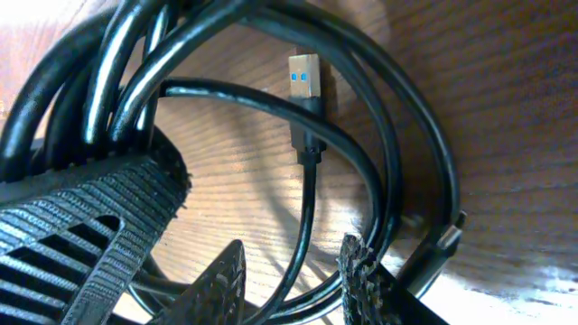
The alignment correction needed for the blue insert at (302, 78) in the gripper's own frame is 0.2 inches right and 2.2 inches up.
Moving straight along its axis, the tool tip reaches the level of the blue insert at (302, 78) after 0.8 inches.
